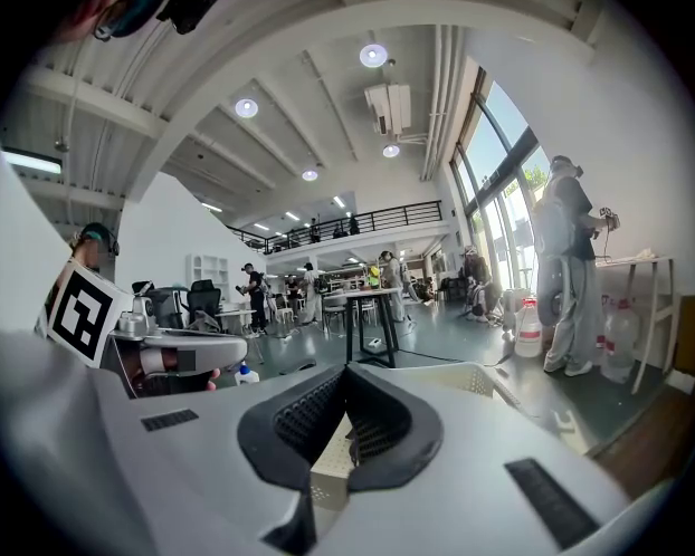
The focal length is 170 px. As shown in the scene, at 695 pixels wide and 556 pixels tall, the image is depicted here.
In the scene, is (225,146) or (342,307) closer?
(342,307)

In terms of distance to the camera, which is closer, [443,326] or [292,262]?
[443,326]

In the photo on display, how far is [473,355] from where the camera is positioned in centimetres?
134.0

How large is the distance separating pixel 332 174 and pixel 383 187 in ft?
7.013

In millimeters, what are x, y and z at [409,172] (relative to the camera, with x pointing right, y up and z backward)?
(2345, 4015, -5617)

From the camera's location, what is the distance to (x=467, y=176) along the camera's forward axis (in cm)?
358.4

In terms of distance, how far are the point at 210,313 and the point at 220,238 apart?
8.181 feet

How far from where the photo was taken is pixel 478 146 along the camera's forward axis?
8.626 feet

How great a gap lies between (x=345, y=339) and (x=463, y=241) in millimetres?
4082

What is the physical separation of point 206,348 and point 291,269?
279.16 inches

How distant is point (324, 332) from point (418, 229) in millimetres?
4529

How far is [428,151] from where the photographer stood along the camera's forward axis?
4102mm

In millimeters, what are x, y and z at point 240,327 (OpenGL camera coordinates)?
(-2441, -1130, -3403)

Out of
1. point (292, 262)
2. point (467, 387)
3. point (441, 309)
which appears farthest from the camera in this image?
point (292, 262)

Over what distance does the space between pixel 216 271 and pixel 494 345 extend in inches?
198.73

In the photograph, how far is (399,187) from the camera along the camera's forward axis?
576.7 centimetres

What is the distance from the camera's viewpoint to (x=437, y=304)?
4.644 metres

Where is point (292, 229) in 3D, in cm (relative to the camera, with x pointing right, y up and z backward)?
(-251.0, 221.7, -733.1)

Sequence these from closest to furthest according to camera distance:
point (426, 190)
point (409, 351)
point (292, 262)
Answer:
point (409, 351) < point (426, 190) < point (292, 262)

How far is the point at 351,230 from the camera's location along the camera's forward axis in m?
6.345

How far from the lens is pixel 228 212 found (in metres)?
7.291

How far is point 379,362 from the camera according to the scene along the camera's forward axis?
1541 mm

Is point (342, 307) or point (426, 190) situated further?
point (426, 190)
